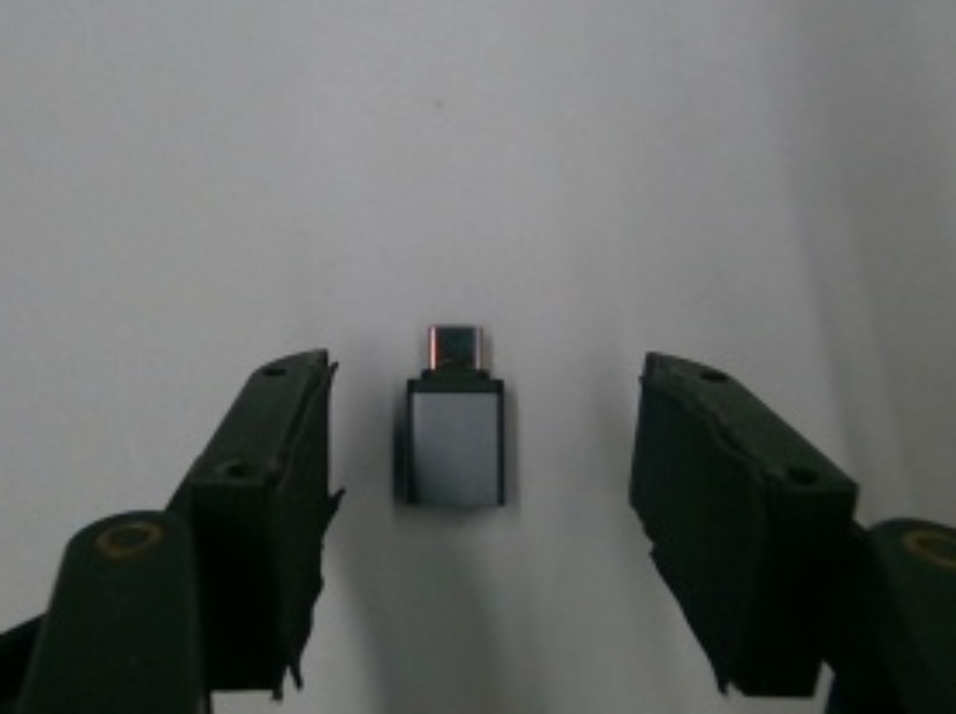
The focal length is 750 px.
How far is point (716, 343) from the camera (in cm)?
11.6
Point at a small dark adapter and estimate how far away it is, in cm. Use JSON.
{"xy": [453, 394], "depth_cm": 11.0}
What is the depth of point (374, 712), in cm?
11.0
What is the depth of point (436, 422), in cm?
11.0
